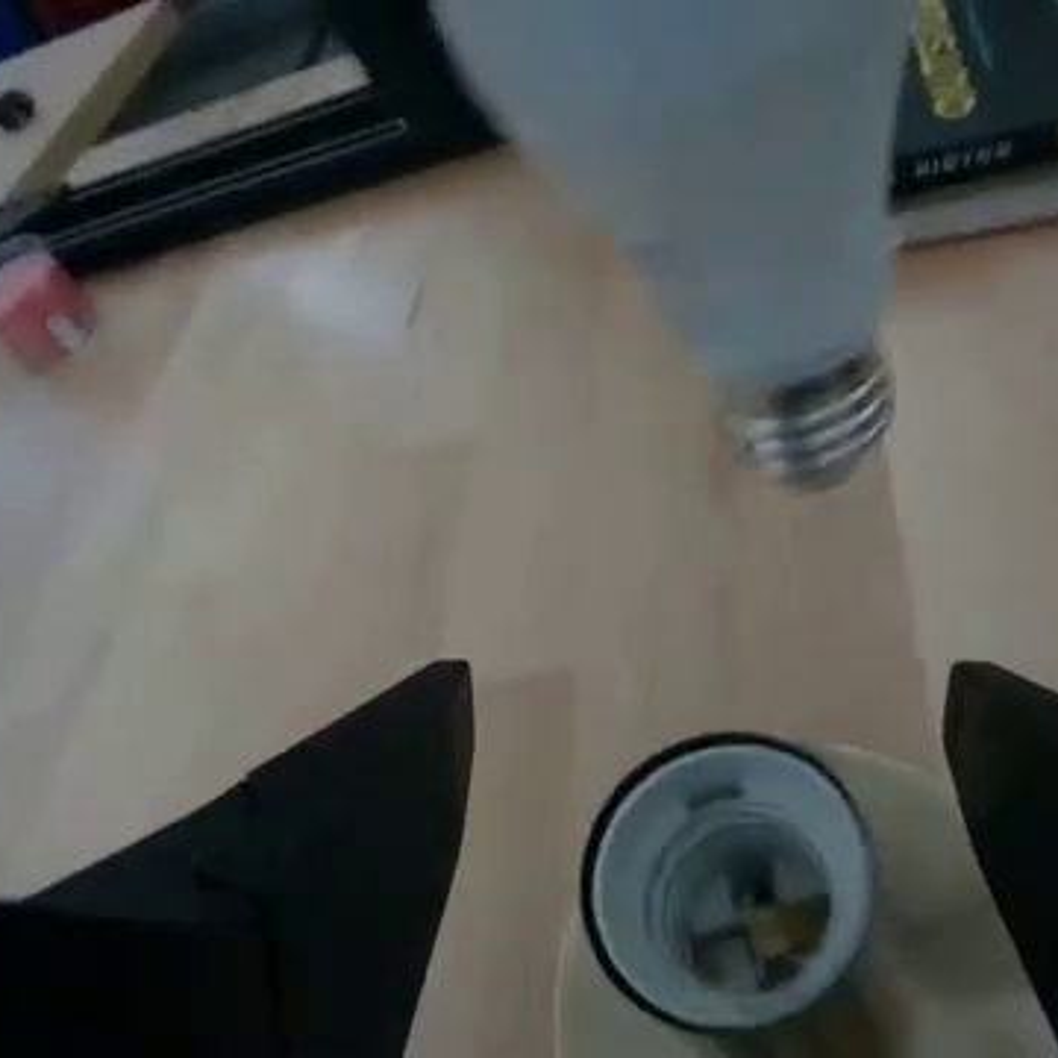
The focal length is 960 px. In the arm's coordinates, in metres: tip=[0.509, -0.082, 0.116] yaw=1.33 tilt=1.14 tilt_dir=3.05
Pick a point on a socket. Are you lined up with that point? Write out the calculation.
Socket: pixel (724, 883)
Where the gripper would land if lowered straight down: (764, 830)
Gap right in the image ≈ -0.008 m
Gap up in the image ≈ -0.003 m
Image right, in the arm's axes = (cos(yaw), sin(yaw)) = (cos(1.33), sin(1.33)) = (0.238, 0.971)
Image up, in the arm's axes = (-sin(yaw), cos(yaw)) = (-0.971, 0.238)
Move = gap right × image right + gap up × image up = -0.008 × (0.238, 0.971) + (-0.003) × (-0.971, 0.238) = (0.001, -0.008) m
Target = tip + move = (0.509, -0.082) + (0.001, -0.008) = (0.510, -0.090) m
Length of the move = √(0.001² + (-0.008)²) = 0.008 m
Lined up (within 0.02 m)? 0.008 < 0.02, so yes
